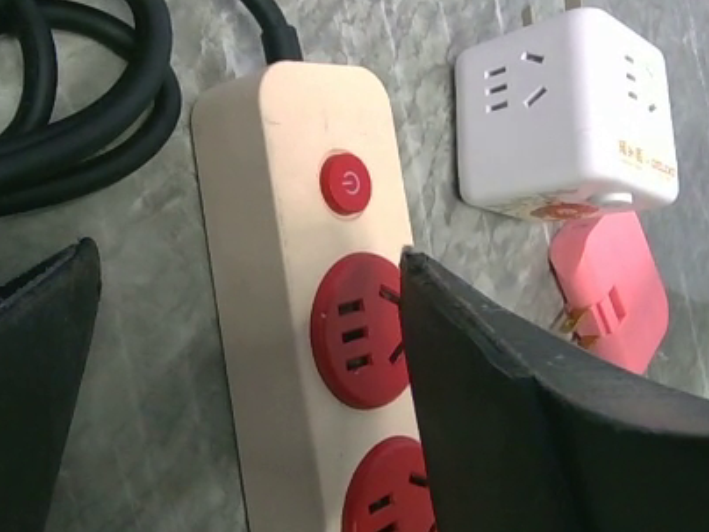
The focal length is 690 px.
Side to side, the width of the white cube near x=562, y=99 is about 2.8 inches.
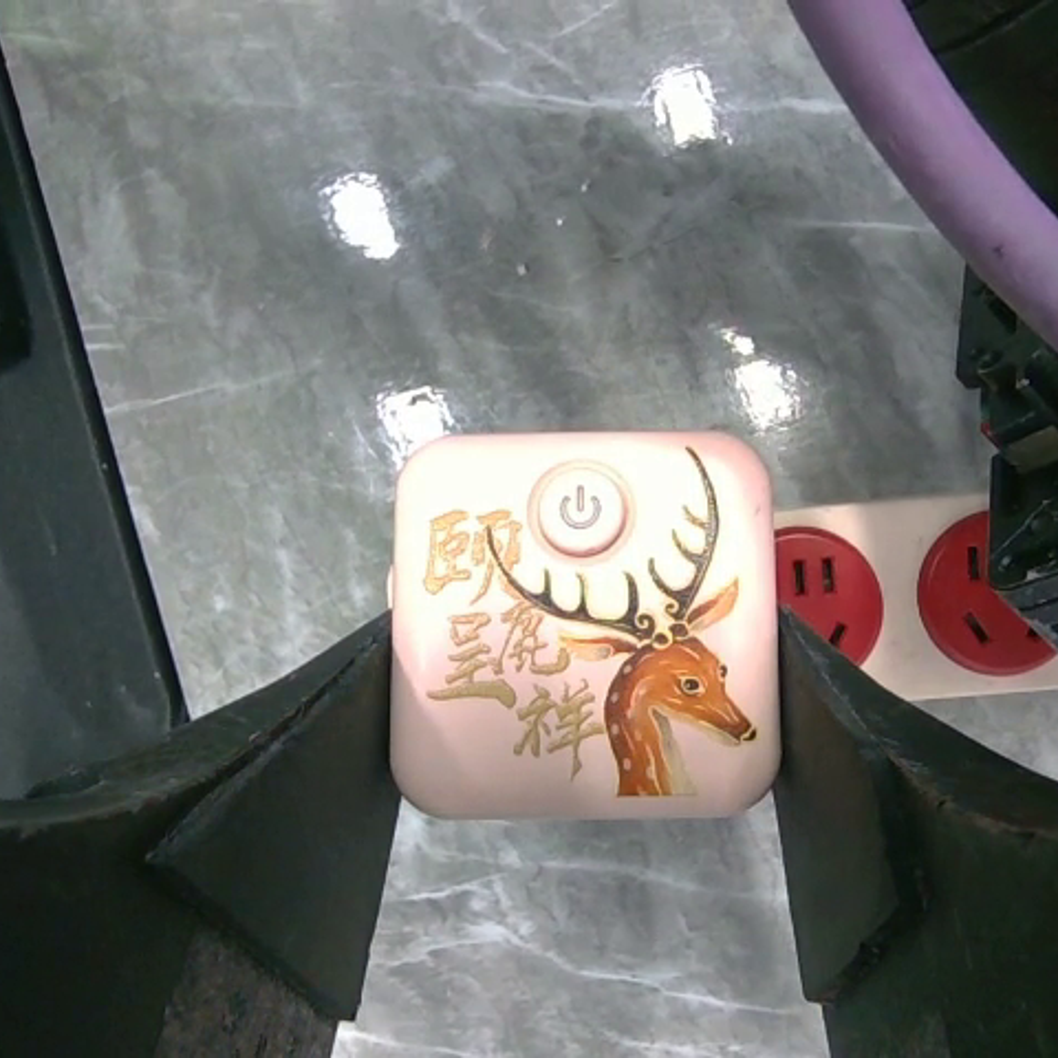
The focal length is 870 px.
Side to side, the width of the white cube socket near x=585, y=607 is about 2.2 inches.
